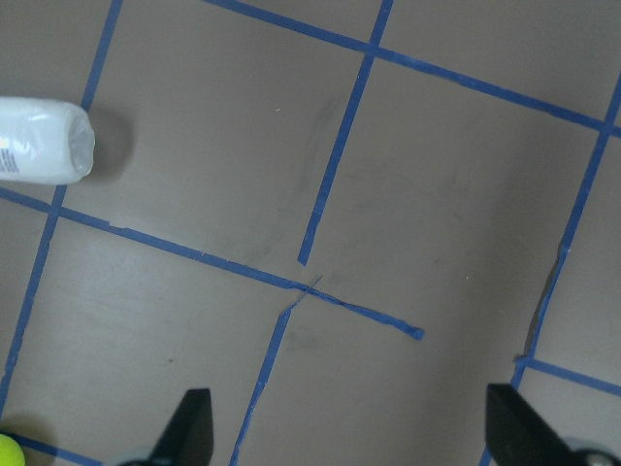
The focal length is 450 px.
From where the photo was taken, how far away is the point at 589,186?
43.2 centimetres

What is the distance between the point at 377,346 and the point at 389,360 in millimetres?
19

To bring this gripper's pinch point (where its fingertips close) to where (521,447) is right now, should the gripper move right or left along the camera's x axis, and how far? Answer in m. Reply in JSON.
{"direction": "right", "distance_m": 0.044}

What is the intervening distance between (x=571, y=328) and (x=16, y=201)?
0.562 metres

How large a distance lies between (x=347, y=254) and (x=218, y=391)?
18.9 centimetres

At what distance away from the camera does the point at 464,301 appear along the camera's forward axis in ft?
1.451

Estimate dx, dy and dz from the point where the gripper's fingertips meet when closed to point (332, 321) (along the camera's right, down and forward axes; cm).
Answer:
(0.5, 3.1, 28.5)

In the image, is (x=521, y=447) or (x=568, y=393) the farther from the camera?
(x=568, y=393)

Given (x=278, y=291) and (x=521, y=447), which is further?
(x=278, y=291)

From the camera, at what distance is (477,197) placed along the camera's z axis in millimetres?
435

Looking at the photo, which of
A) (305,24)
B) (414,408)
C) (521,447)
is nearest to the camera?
(521,447)

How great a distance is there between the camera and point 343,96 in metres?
0.428

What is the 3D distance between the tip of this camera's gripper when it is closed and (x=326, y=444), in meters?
0.333

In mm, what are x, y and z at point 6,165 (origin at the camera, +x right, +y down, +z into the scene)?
(-259, -54, 372)

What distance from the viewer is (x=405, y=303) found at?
44.3 centimetres

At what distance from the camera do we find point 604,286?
0.440 m

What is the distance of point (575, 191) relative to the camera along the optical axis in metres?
0.433

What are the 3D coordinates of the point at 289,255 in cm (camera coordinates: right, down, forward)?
(-2.6, 2.5, 44.0)

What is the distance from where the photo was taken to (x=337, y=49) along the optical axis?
42.5 cm

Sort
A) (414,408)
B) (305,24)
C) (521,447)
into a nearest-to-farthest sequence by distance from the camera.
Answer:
(521,447), (305,24), (414,408)

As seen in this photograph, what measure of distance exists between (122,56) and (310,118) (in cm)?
18.8

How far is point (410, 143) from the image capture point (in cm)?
43.1

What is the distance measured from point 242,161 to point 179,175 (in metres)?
0.062

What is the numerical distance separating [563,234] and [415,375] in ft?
0.656

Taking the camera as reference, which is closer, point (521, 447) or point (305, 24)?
point (521, 447)

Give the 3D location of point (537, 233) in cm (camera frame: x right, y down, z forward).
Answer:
(21.5, 0.3, 43.7)

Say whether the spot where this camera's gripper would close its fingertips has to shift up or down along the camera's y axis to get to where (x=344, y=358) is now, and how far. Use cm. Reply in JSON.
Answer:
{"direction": "down", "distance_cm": 6.8}
